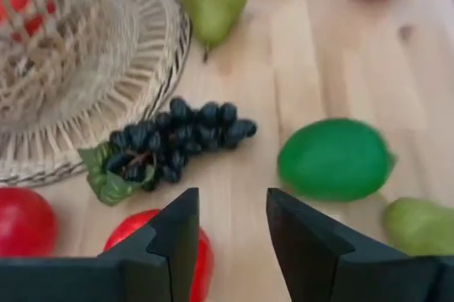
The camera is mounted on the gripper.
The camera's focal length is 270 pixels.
the green lime at (335, 159) lateral offset from the fingertips ... Right 80 millimeters
the dark grapes at (176, 143) lateral offset from the fingertips ... Left 38 millimeters
the red apple at (203, 267) lateral offset from the fingertips ... Left 13 millimeters
the dark grapes at (176, 143) forward offset from the fingertips along the gripper's axis ... 134 millimeters
